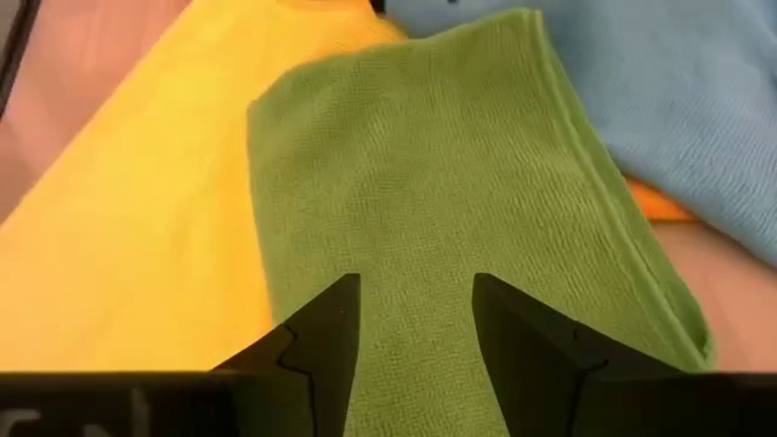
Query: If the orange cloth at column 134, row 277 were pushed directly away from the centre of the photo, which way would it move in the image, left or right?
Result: left
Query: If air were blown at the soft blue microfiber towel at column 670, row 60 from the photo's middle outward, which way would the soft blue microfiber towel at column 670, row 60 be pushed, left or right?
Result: right
